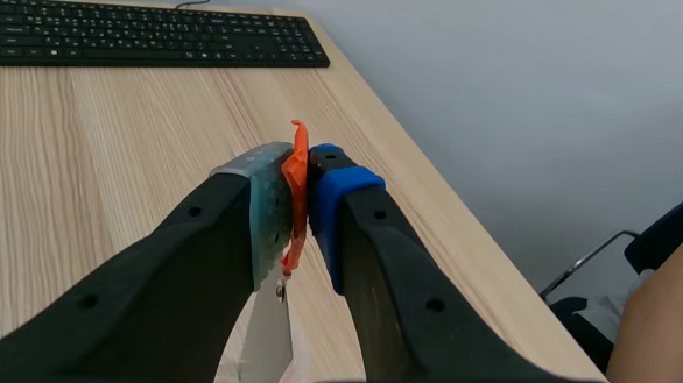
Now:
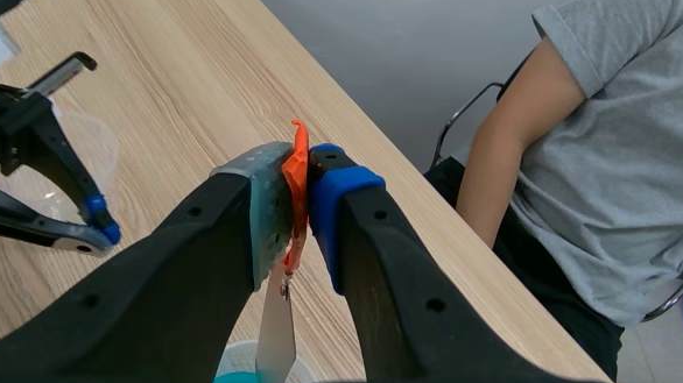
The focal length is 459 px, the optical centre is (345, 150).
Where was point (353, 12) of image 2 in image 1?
[473, 134]
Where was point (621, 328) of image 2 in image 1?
out of view
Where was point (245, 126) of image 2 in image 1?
hidden
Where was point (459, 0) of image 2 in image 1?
[594, 138]
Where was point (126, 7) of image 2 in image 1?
[267, 121]
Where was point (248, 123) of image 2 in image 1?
hidden
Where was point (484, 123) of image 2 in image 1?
[640, 294]
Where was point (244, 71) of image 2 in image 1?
hidden
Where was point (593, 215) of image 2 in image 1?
out of view
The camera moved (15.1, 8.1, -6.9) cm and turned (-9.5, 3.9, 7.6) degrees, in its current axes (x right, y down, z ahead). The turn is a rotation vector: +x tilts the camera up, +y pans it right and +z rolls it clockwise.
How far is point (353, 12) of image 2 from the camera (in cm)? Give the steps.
In image 1: (473, 134)
Lens distortion: small
Without the rotation = (473, 134) rotated by (9.5, -3.9, -7.6) degrees = (434, 43)
Parallax in x = 434 − 353 = 81 px
Pixels from centre = 434 − 345 = 89 px
Depth = (focal length × move right − pixels from centre × move ahead) / parallax = (459 × 15.1 − 89 × (-6.9)) / 81 = (6930.9 − (-614.1)) / 81 = 7545 / 81 = 93.1 cm
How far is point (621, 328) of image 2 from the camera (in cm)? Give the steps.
In image 1: out of view, so can't triangulate
Depth ≈ 72.7 cm
